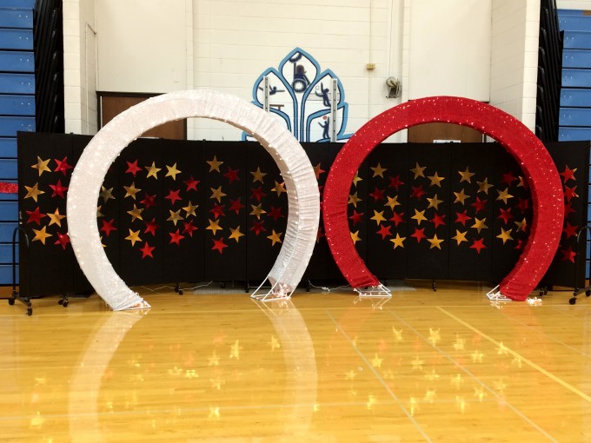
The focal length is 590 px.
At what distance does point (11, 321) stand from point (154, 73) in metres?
3.46

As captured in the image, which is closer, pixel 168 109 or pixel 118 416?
pixel 118 416

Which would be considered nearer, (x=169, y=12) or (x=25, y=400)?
(x=25, y=400)

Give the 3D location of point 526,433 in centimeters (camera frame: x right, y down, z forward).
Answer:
(115, 106, 297)

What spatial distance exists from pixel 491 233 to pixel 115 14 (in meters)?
5.01

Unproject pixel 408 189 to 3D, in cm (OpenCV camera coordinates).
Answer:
(120, -34, 634)

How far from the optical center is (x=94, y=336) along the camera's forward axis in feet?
15.1

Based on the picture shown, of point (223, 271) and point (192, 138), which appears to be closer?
point (223, 271)

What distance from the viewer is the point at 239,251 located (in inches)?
244

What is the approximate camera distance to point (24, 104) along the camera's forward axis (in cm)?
609

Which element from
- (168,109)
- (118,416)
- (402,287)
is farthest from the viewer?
(402,287)

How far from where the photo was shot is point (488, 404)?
3.32 m

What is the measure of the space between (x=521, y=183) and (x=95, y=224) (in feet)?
14.0

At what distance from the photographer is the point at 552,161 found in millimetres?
5844

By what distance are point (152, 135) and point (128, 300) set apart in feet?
8.45

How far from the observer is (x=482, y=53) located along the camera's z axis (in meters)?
7.69

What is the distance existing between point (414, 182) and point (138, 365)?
3618 millimetres

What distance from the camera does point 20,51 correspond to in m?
6.07

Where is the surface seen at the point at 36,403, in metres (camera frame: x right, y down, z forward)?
(-1.43, 1.01, 3.29)

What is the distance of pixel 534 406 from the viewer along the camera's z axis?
3297 mm

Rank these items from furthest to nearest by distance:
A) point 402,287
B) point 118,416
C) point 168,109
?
1. point 402,287
2. point 168,109
3. point 118,416

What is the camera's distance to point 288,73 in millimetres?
7422

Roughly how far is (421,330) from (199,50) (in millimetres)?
4454
